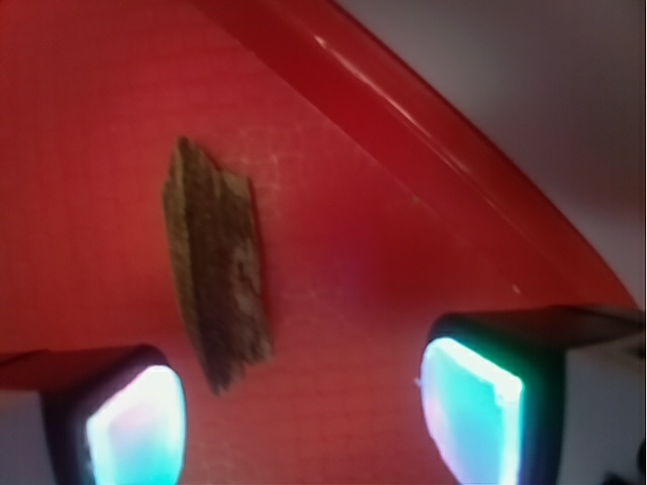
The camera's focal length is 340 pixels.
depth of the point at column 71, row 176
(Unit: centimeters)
9.7
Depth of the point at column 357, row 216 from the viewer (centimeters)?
9.8
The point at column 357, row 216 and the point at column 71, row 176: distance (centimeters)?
8.7
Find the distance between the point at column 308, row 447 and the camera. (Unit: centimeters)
10.5
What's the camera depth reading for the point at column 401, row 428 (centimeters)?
10.4
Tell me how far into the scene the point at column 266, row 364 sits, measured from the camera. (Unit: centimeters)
10.2
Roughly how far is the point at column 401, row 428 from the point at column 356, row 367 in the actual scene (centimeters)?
2.6
